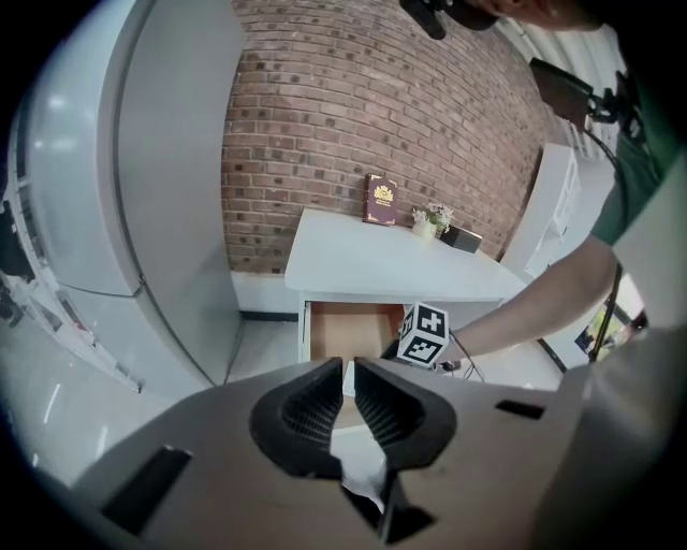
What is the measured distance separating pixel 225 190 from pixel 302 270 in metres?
0.697

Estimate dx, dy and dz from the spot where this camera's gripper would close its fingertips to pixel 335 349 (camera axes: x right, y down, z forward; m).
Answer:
(-0.035, 0.167, 0.341)

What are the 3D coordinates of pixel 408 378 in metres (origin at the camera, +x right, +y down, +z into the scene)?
(0.032, 0.051, 0.069)

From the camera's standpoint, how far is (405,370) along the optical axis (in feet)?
0.262

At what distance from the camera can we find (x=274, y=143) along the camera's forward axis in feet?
1.823

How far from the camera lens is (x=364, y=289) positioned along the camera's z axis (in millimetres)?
289

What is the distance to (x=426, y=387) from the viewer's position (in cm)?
5.9

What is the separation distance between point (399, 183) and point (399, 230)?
258mm

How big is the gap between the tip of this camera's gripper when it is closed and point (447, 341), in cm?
18.2

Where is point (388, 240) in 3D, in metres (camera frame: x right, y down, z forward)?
(0.160, -0.128, 0.578)

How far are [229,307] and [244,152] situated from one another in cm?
78.2

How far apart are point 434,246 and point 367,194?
1.248ft

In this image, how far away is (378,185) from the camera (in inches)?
27.02

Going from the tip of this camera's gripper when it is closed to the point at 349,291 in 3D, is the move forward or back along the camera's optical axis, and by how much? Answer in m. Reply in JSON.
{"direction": "forward", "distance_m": 0.171}

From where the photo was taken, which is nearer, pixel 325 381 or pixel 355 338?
pixel 325 381

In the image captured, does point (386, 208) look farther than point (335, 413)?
Yes

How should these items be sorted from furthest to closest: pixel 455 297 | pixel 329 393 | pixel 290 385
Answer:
1. pixel 455 297
2. pixel 329 393
3. pixel 290 385

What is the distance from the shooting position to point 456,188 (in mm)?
809

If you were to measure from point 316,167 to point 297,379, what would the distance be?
80.2 centimetres

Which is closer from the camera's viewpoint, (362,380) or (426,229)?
(362,380)

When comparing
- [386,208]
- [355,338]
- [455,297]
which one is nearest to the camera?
[455,297]

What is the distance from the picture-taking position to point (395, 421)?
0.062 metres

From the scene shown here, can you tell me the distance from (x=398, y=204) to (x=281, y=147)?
0.643 m

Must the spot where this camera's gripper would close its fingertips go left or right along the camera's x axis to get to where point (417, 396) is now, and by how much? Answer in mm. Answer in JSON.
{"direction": "right", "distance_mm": 22}

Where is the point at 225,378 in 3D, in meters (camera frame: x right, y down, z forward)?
(-0.609, 0.535, 0.638)

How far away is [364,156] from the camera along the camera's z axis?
0.658 m

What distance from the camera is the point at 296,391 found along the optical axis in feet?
0.199
